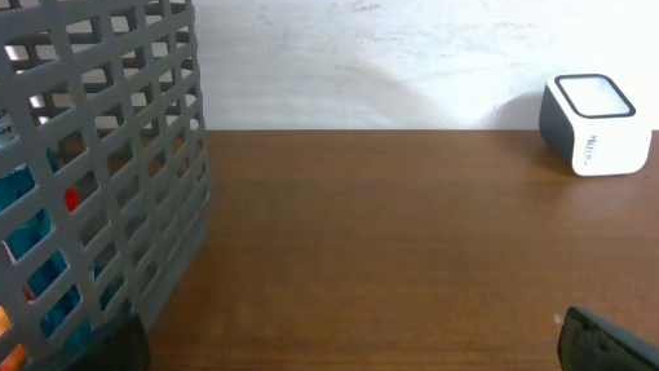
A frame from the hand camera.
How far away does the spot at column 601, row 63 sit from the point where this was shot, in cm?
54.1

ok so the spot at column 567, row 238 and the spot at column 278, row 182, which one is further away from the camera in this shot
spot at column 278, row 182

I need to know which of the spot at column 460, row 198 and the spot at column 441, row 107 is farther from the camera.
spot at column 441, row 107

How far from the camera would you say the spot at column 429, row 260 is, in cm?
36.9

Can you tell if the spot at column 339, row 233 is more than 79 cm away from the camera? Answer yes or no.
No.

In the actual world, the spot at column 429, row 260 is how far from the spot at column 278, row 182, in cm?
21.7

